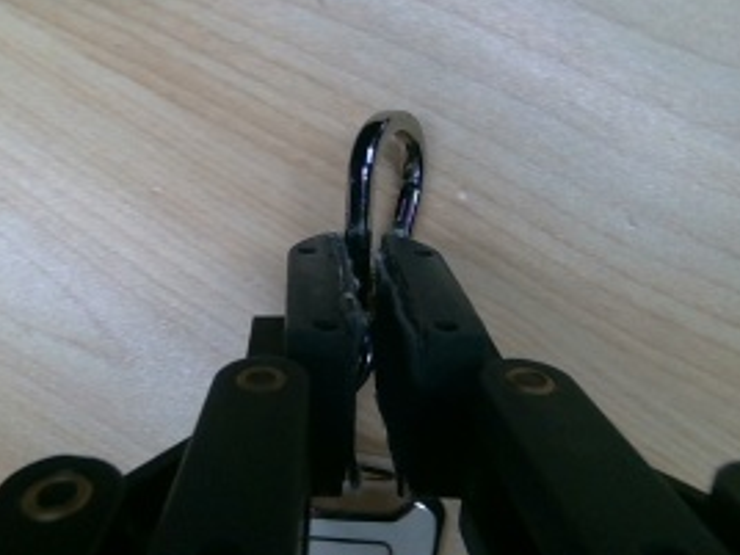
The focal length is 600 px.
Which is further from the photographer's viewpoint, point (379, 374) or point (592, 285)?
point (592, 285)

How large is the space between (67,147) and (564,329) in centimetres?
10.4

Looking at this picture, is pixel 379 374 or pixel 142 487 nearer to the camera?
pixel 142 487

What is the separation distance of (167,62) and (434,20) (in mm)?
52

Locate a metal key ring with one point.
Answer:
(385, 169)

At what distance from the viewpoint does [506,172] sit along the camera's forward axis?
11.7 centimetres

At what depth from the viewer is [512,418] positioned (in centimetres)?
6.8

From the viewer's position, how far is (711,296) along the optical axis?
0.12 meters

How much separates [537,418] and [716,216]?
0.247 feet

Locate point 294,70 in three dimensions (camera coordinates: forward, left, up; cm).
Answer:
(11.4, 1.5, 4.0)

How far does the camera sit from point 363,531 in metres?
0.09

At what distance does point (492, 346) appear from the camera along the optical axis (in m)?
0.08

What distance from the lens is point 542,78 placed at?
0.381 feet

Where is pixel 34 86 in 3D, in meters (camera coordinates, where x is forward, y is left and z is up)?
(0.111, 0.066, 0.038)

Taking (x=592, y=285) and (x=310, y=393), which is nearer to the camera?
(x=310, y=393)

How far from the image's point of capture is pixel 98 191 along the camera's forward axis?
0.11 m

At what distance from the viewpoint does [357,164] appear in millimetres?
114
